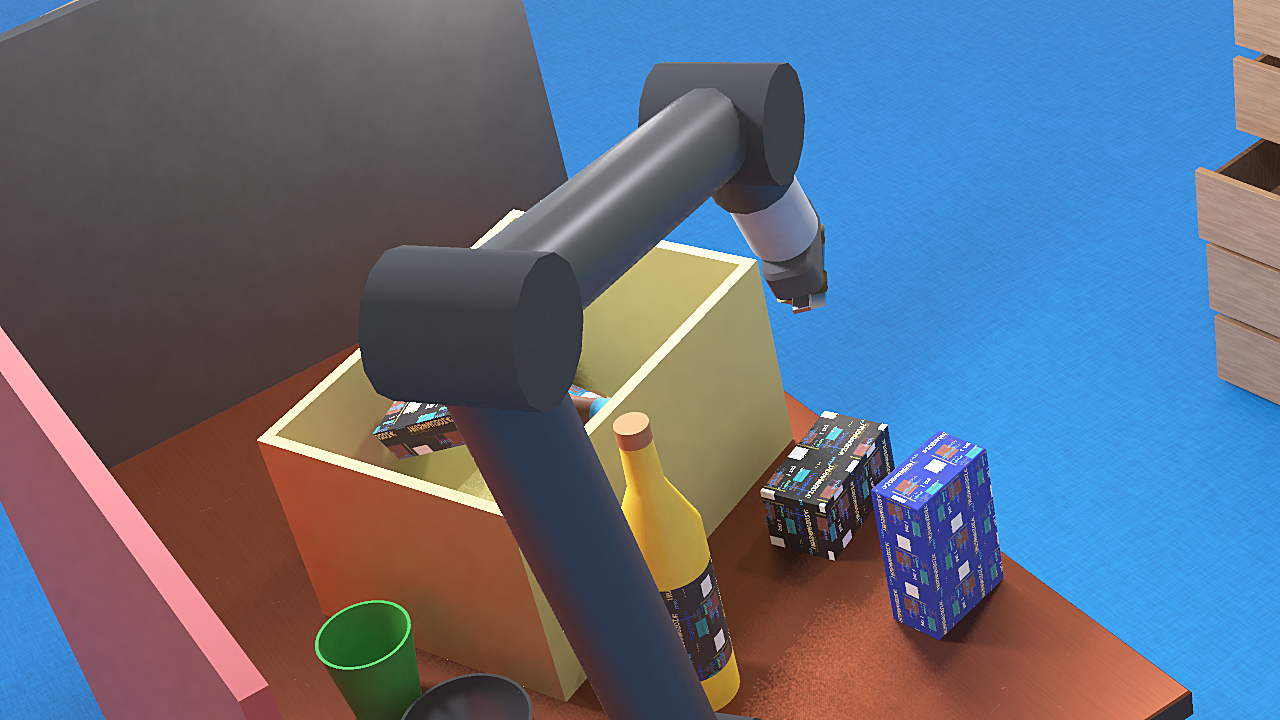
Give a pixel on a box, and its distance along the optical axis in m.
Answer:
[938,533], 1.879 m

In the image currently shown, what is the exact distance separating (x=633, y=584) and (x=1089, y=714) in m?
0.57

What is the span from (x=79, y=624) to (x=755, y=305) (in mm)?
750

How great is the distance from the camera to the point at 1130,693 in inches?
72.37

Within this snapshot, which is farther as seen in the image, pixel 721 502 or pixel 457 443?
pixel 721 502

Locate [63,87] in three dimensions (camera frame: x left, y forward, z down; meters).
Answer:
(0.580, 2.193, -0.274)

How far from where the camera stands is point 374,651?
2010 millimetres

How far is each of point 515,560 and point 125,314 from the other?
0.68 metres

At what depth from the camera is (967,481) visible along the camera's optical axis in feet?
6.19

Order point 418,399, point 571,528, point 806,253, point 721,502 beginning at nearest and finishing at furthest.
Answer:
point 418,399, point 571,528, point 806,253, point 721,502

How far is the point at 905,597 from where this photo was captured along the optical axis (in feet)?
6.34

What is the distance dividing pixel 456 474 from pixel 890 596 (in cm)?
51.2

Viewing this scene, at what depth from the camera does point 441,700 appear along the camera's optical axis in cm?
195.4

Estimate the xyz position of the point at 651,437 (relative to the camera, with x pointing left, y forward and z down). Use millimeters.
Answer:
(-9, 1779, 63)

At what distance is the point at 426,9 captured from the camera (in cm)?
237.5

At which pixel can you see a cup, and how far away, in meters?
(365, 646), 2.005 meters

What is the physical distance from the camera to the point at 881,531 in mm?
1903

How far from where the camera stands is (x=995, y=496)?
3237 mm

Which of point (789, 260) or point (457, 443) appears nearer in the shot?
point (789, 260)
